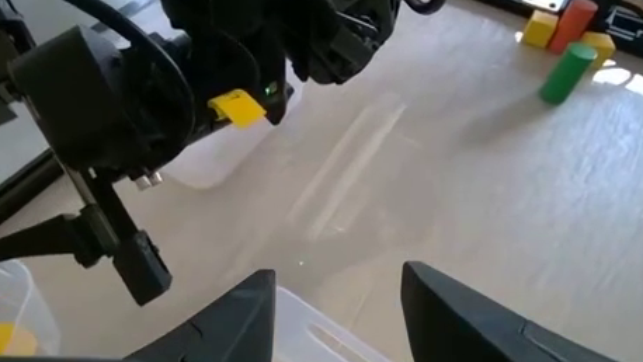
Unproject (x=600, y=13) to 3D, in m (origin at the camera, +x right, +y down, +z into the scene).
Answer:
(0.354, -0.213, 0.621)

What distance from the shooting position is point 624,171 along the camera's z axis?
1.611ft

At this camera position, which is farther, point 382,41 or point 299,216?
point 299,216

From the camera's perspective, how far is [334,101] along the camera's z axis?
50.9cm

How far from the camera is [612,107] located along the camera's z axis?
558 millimetres

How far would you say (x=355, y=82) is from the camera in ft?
1.753

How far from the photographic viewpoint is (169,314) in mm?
330

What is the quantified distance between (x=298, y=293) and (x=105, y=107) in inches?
8.68

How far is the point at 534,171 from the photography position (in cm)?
47.6

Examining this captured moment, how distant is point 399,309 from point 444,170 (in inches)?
6.39

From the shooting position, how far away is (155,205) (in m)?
0.391

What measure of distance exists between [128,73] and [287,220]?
0.221 metres

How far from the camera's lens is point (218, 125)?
0.818 feet

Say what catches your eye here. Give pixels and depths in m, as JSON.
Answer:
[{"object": "yellow block", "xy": [239, 108], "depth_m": 0.241}]

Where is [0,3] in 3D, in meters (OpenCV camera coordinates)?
(-0.149, -0.083, 0.202)

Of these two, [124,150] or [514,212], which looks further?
[514,212]

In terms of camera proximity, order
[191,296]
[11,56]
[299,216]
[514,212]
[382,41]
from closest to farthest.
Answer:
[11,56] → [382,41] → [191,296] → [299,216] → [514,212]

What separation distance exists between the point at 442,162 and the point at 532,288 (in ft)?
0.480
